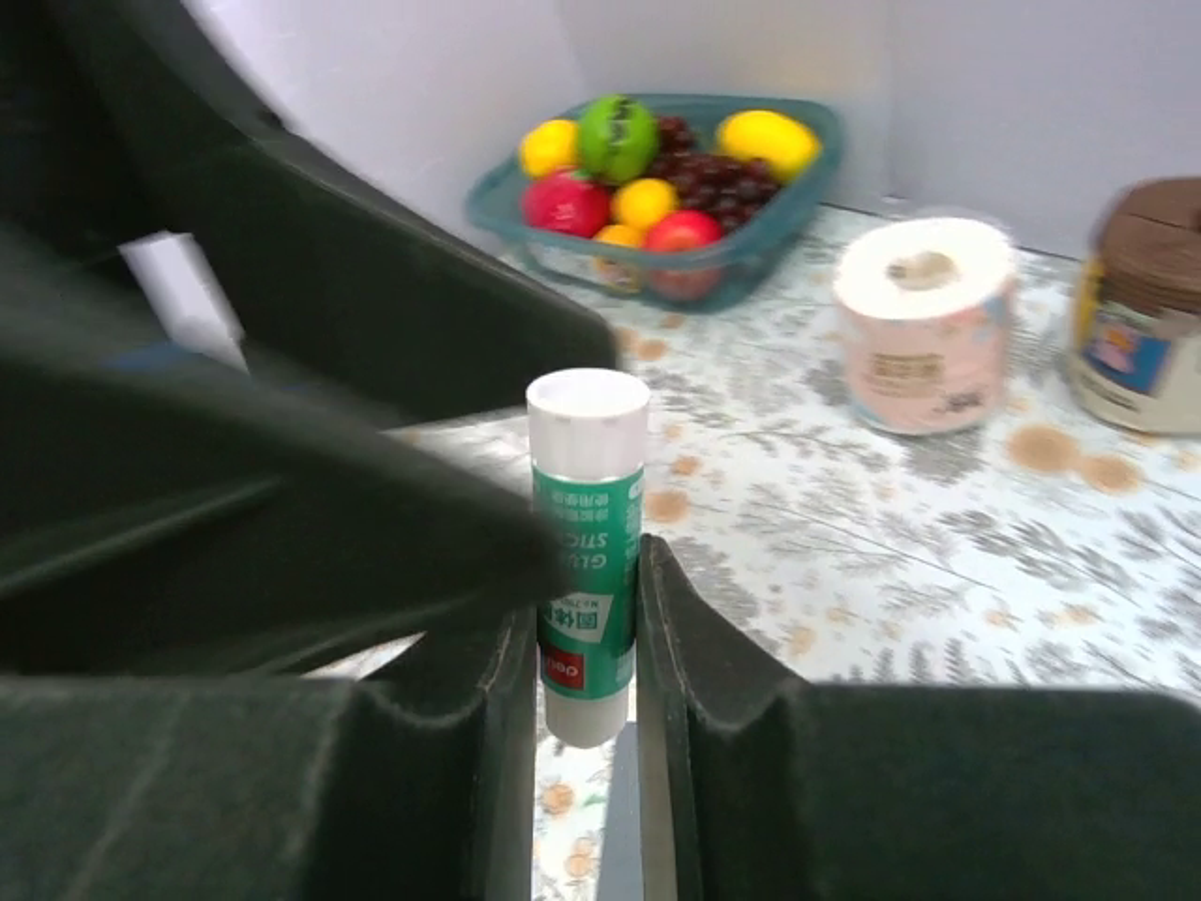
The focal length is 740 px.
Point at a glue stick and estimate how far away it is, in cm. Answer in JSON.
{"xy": [586, 412], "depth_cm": 11.4}
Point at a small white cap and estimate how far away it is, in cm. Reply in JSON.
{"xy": [582, 723], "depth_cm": 14.0}
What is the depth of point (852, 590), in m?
0.457
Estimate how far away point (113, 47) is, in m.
0.123
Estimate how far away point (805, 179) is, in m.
0.614
